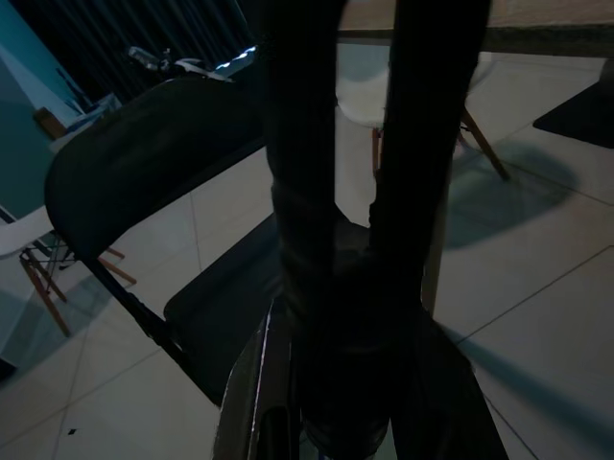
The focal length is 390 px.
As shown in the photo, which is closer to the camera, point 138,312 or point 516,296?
point 138,312

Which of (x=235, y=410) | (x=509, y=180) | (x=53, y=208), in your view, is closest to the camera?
(x=235, y=410)

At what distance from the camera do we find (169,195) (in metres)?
0.717

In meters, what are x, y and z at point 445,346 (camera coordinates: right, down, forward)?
(0.026, 0.023, 0.075)

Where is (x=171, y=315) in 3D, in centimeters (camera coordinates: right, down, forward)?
(-26.8, 17.8, 76.0)

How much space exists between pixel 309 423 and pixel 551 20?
0.215 m

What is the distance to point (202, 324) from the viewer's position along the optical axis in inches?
27.83

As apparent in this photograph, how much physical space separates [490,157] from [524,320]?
50.9cm

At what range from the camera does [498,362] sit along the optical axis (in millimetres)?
771

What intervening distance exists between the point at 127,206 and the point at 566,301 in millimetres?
883

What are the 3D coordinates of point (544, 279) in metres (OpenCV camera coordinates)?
(0.522, 0.121, 0.858)

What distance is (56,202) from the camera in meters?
0.622

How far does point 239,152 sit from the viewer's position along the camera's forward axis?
0.749 meters

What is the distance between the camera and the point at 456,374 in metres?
0.069

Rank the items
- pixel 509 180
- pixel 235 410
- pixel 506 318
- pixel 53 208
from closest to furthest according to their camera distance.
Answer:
pixel 235 410 < pixel 53 208 < pixel 506 318 < pixel 509 180

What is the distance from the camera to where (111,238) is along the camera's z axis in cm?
66.6

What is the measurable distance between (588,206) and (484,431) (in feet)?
3.617

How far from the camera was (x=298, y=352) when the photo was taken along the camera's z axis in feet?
0.227

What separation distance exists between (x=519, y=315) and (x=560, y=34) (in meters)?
0.772

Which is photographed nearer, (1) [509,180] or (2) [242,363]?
(2) [242,363]

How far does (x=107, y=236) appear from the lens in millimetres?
659

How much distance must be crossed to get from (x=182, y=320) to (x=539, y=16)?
2.307ft

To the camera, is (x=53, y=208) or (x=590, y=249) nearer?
(x=53, y=208)
